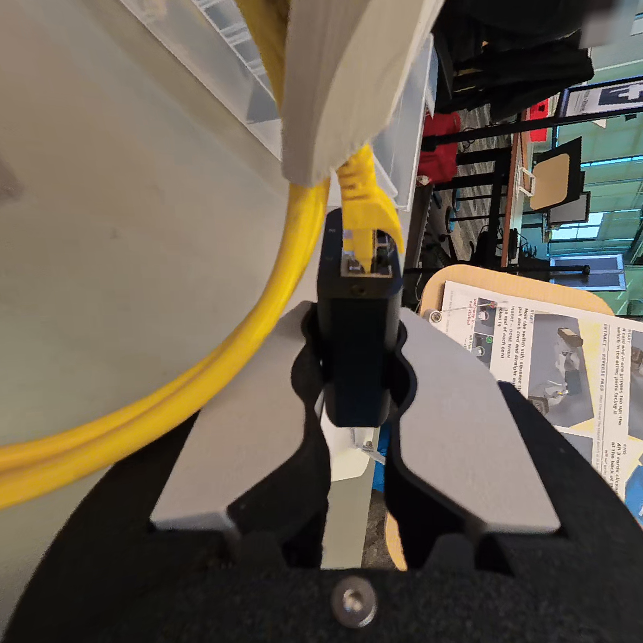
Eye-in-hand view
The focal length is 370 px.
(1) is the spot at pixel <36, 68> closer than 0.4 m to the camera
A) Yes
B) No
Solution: A
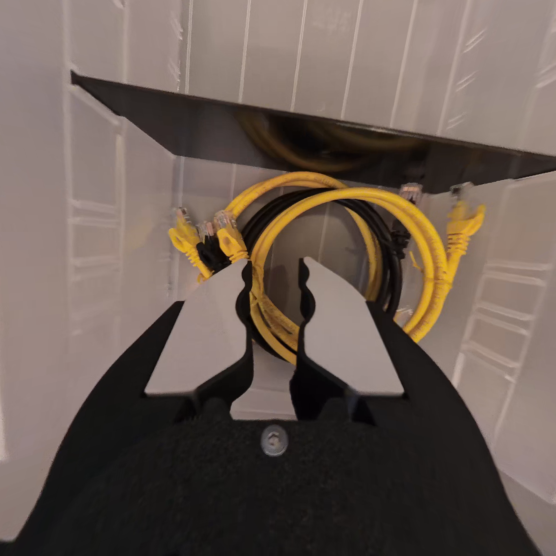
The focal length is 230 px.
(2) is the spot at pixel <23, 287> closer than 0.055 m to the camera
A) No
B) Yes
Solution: A
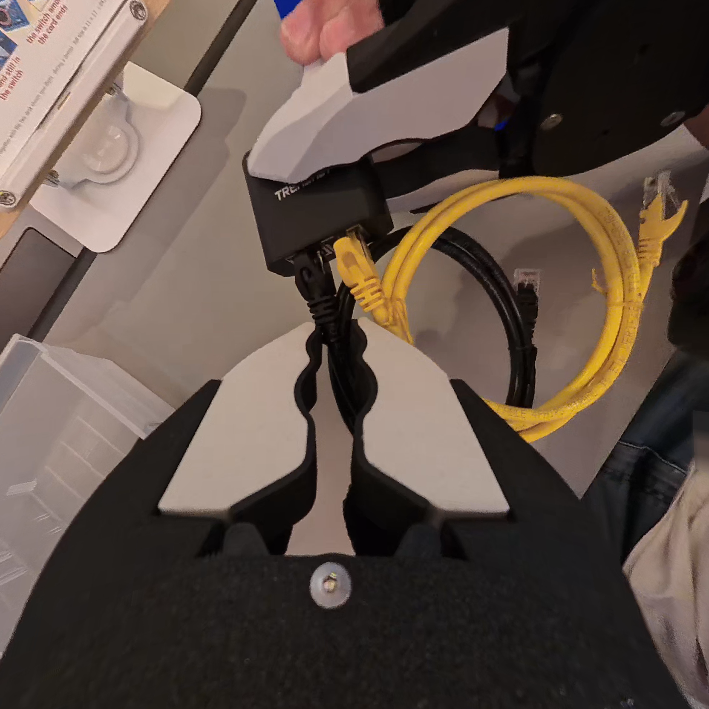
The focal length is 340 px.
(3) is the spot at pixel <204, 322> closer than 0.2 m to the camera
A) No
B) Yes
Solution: A
